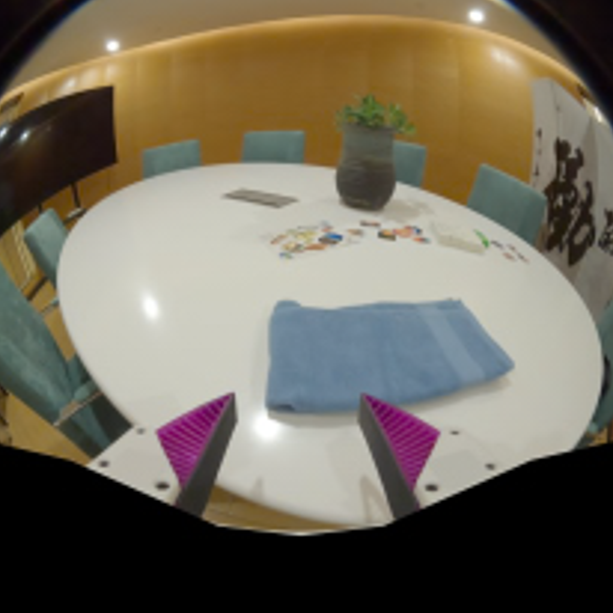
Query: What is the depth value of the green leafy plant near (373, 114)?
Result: The green leafy plant near (373, 114) sits about 56.8 centimetres away.
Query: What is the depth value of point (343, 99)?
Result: Point (343, 99) sits about 220.5 centimetres away.
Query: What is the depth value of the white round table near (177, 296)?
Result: The white round table near (177, 296) sits about 43.6 centimetres away.
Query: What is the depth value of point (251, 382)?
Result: Point (251, 382) sits about 30.8 centimetres away.
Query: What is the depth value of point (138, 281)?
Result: Point (138, 281) sits about 47.3 centimetres away.
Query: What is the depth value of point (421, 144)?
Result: Point (421, 144) sits about 214.2 centimetres away.
